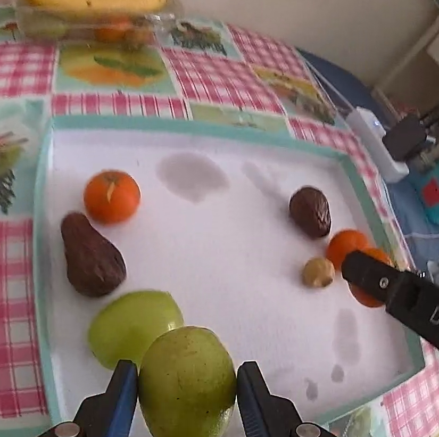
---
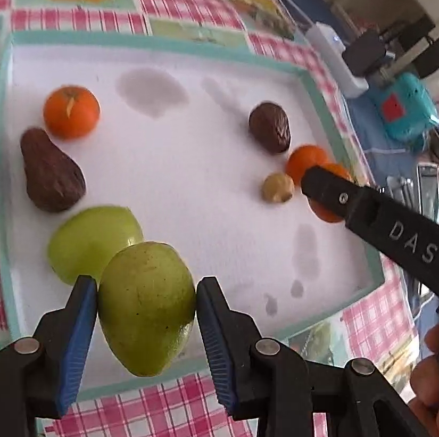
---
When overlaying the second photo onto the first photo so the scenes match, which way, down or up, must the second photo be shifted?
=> down
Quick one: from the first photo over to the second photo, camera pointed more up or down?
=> down
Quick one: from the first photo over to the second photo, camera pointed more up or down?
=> down
